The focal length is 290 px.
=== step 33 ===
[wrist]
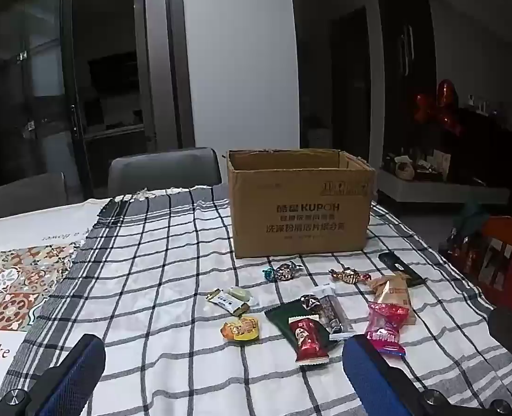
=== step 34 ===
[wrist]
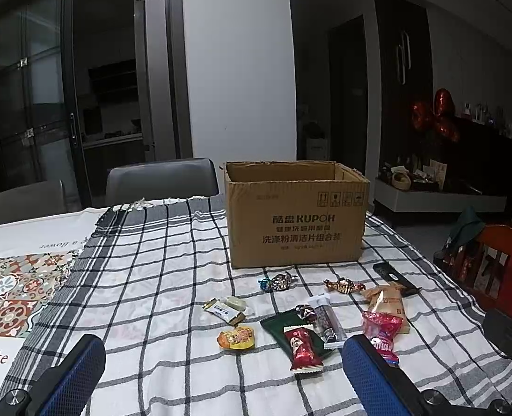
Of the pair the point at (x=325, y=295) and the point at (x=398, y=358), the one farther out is the point at (x=325, y=295).
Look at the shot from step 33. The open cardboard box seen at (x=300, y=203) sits 17 inches from the camera.
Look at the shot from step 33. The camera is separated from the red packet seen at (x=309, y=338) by 11 inches.
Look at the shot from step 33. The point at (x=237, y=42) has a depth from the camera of 55 inches.
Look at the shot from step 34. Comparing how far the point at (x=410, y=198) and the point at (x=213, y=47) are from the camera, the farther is the point at (x=410, y=198).
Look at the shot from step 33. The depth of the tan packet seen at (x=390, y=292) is 13 inches.
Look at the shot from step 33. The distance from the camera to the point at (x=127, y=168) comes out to 34 inches.
